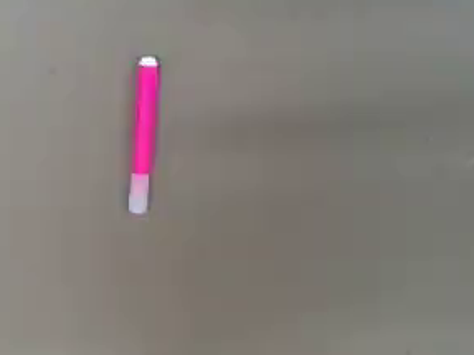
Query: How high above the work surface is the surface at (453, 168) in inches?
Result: The surface at (453, 168) is 0.0 in above the work surface.
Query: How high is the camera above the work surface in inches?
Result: The camera is 20.6 in above the work surface.
